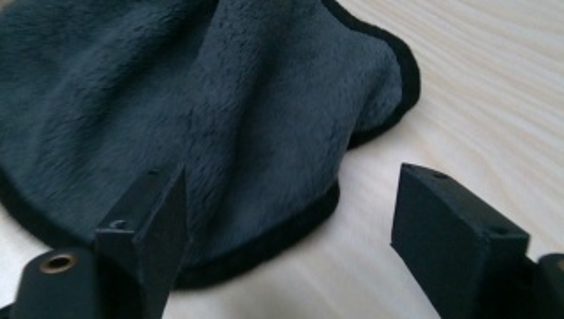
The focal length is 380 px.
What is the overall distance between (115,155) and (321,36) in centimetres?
11.1

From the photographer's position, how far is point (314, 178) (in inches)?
5.93

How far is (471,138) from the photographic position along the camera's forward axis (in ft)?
0.57

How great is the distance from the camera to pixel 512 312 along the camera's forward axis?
7.3cm

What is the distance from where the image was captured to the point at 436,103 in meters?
0.18

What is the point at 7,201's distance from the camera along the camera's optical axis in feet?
0.48

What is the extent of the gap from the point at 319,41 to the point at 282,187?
7.9cm

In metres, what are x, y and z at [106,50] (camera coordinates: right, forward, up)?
(-0.078, 0.165, 0.049)

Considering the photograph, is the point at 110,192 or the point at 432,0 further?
the point at 432,0

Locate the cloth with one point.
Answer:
(171,81)

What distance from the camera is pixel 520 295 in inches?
2.78

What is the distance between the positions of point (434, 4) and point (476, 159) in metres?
0.11

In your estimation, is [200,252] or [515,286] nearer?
[515,286]

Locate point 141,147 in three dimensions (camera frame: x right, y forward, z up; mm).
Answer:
(-58, 155, 5)

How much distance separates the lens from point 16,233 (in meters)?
0.14

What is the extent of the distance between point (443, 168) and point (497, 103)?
0.05 meters

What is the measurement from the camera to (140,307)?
6.6 centimetres

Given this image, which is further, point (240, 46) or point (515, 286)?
point (240, 46)
